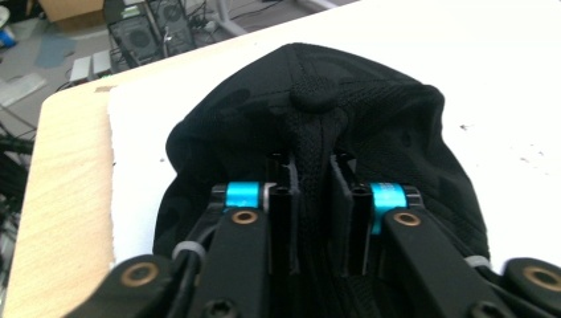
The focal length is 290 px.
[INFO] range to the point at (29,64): 1.686 meters
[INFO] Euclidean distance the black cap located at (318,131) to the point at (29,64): 2.247 meters
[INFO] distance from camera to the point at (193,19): 1.735 meters
